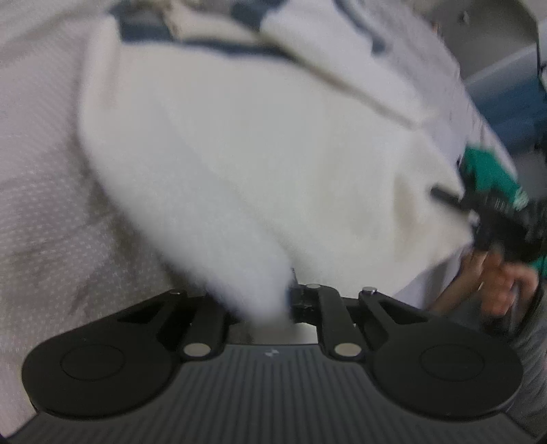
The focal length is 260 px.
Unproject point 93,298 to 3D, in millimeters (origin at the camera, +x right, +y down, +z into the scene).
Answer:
(-121, 55, 132)

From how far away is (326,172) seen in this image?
25.0 centimetres

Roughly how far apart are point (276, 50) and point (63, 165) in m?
0.246

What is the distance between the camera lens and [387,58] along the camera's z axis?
0.451 meters

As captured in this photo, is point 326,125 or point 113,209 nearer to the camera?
point 113,209

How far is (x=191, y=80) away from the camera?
0.641 feet

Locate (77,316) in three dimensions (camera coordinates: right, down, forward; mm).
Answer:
(-132, 67, 123)

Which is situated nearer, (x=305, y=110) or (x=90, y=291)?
(x=90, y=291)

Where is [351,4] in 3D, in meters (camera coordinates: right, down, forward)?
(0.151, -0.417, 0.360)

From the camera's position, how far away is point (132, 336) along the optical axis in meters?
0.060

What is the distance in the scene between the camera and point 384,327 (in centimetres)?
6.8

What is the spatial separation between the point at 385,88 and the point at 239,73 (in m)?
0.254

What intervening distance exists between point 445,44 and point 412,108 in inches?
69.83

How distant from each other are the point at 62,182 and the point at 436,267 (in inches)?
18.15

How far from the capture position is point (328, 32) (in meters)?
0.295

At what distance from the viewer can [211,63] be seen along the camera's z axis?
0.209 metres

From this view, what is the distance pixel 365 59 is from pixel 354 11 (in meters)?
0.145

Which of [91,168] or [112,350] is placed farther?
[91,168]

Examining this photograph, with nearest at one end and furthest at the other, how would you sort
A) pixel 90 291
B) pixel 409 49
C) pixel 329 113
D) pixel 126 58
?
1. pixel 90 291
2. pixel 126 58
3. pixel 329 113
4. pixel 409 49

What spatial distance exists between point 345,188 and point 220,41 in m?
0.202

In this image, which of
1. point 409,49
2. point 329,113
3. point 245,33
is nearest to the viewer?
point 245,33

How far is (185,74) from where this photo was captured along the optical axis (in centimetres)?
19.2

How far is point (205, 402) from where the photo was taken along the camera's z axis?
42mm
